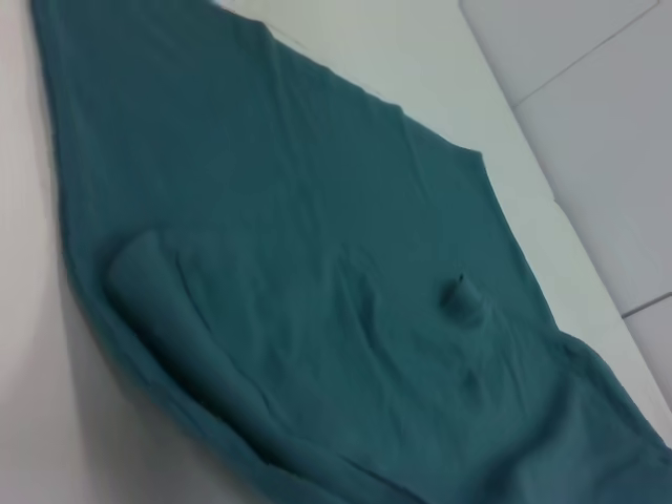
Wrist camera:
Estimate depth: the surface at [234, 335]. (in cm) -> 30.3
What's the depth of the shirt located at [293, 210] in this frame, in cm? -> 40.1
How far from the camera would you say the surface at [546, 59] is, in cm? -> 104.8
